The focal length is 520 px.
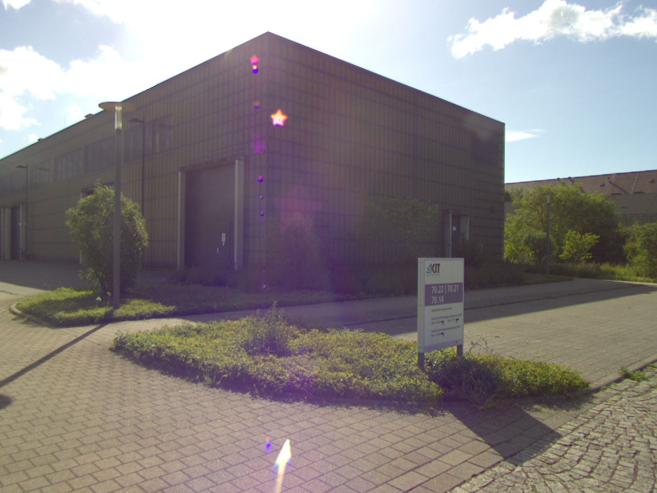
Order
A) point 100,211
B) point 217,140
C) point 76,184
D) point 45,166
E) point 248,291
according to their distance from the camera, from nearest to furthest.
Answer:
point 100,211 → point 248,291 → point 217,140 → point 76,184 → point 45,166

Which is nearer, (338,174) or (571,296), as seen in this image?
(571,296)

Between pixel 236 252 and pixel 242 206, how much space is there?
2033mm

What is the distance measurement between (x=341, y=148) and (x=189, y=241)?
29.4 feet

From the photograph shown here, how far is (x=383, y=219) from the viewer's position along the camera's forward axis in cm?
1987

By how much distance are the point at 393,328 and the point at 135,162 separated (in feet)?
81.0

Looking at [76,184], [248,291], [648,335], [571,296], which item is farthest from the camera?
[76,184]

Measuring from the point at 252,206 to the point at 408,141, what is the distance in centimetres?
1128

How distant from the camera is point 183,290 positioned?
1442 cm

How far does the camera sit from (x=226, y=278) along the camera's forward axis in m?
17.4

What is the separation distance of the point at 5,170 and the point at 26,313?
47.6 metres

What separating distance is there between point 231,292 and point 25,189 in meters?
38.4

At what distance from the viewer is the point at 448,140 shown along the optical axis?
1302 inches

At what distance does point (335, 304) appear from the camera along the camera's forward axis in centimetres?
1307

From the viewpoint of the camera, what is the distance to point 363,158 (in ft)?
88.2

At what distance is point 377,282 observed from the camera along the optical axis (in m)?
16.6

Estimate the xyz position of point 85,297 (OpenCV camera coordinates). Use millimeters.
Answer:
(-5949, 1206, 12035)

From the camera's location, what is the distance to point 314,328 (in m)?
7.69

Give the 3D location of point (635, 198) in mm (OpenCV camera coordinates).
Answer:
(44368, -6706, 82530)

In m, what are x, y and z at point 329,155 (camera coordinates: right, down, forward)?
(-0.02, -4.18, 24.96)

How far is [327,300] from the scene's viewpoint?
14.0m

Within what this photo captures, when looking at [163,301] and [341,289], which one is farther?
[341,289]

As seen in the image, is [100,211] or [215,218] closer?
[100,211]
